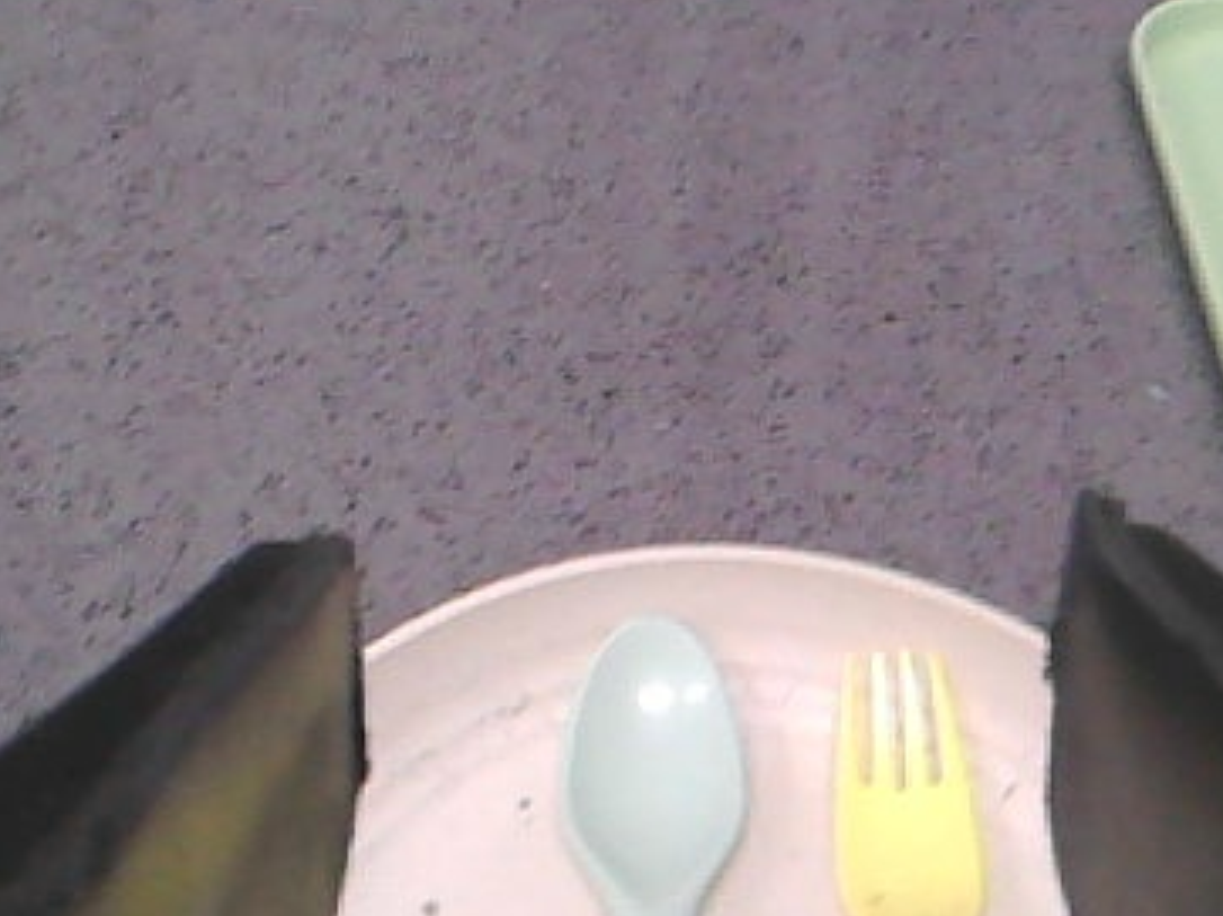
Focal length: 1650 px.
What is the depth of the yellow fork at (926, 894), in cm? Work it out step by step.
Physical span ≈ 2.6 cm
Opposite edges: (839, 894), (988, 894)
Span in pixels = 988 − 839 = 149 px
Depth = focal length × physical span ÷ span in pixels = 1650 × 2.6 ÷ 149 = 28.8 cm
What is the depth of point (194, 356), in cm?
37.4
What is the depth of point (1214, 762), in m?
0.092
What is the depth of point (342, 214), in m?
0.411
